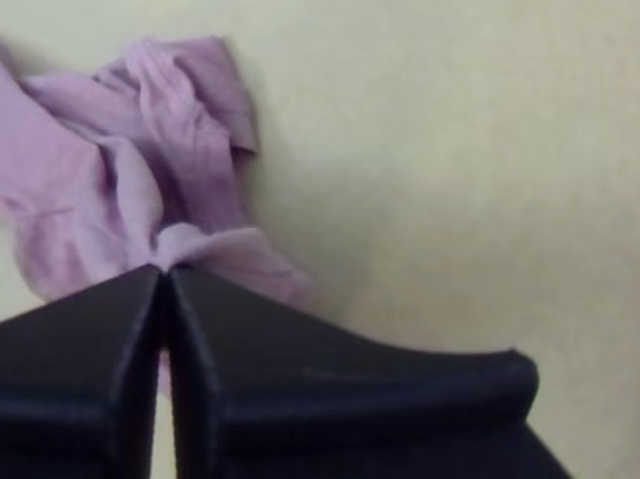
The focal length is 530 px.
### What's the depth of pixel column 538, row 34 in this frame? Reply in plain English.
From where the picture was taken, pixel column 538, row 34 is about 10.1 in away.

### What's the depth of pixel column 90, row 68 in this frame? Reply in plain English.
From where the picture was taken, pixel column 90, row 68 is about 11.8 in away.

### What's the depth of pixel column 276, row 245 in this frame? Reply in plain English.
From where the picture was taken, pixel column 276, row 245 is about 10.6 in away.

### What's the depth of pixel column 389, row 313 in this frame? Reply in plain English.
From where the picture was taken, pixel column 389, row 313 is about 10.1 in away.

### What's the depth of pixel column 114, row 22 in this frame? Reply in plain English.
From where the picture was taken, pixel column 114, row 22 is about 11.8 in away.

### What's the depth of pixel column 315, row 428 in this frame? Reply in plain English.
From where the picture was taken, pixel column 315, row 428 is about 1.7 in away.

